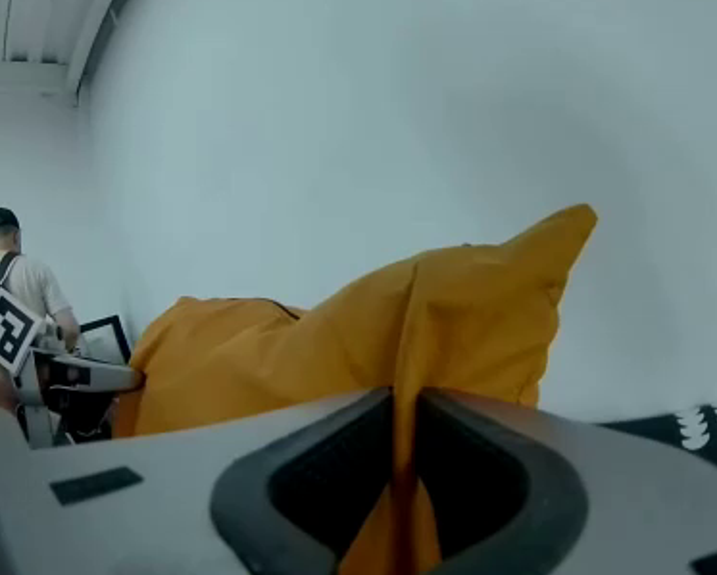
I want to know how far the point at (x=446, y=239) is from the camera.
A) 747 mm B) 242 mm C) 137 mm D) 425 mm
D) 425 mm
I want to know how far the point at (x=218, y=283) is from the camera.
A) 828 mm B) 3655 mm C) 1740 mm
A) 828 mm
I want to know how far the point at (x=183, y=214) is from the camera.
A) 469 mm B) 861 mm C) 2903 mm D) 1581 mm
B) 861 mm
I want to know how far the point at (x=275, y=170) is from the camera.
A) 289 mm B) 589 mm
B) 589 mm
I want to know how far the point at (x=658, y=158) is from the camera.
A) 479 mm B) 220 mm C) 101 mm D) 1044 mm
B) 220 mm
I want to know how far the point at (x=206, y=2) is from the camera.
A) 1077 mm B) 610 mm
B) 610 mm
What distance separates the point at (x=300, y=118) from the camera?
A) 519 mm B) 286 mm
A) 519 mm
Between the point at (x=275, y=170) and the point at (x=183, y=214), how far is it?
A) 274 mm B) 467 mm C) 95 mm D) 161 mm
B) 467 mm
